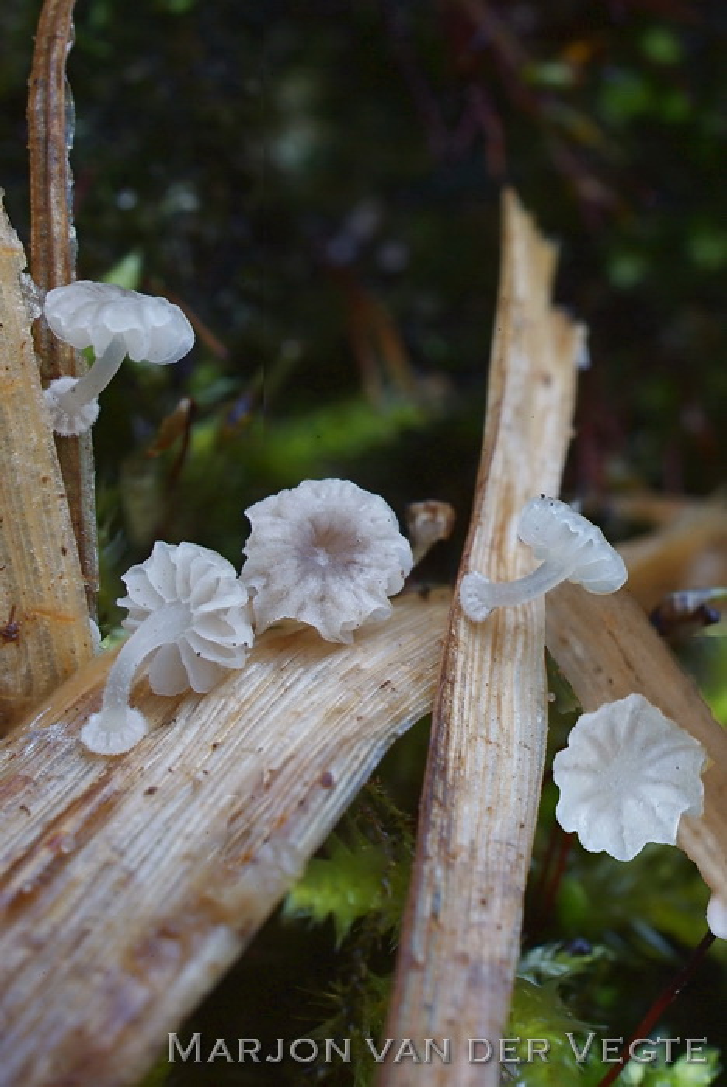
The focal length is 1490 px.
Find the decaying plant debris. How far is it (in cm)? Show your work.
Pixel: (488, 698)
Opposite edges: (445, 1083), (519, 207)
Size in the image = √((519 - 445)² + (1083 - 207)²) = 879 px
Physical size ≈ 2.4 cm
Depth = focal length × physical size / size in the image = 1490 × 2.4 / 879 = 4.1 cm
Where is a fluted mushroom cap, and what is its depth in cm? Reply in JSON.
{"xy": [325, 558], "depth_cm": 4.3}
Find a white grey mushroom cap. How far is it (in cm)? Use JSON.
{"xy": [628, 778], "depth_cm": 4.1}
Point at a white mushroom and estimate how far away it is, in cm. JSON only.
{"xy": [176, 635], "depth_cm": 4.1}
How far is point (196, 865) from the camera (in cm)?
3.7
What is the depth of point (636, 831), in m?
0.041
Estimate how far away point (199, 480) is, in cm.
5.6
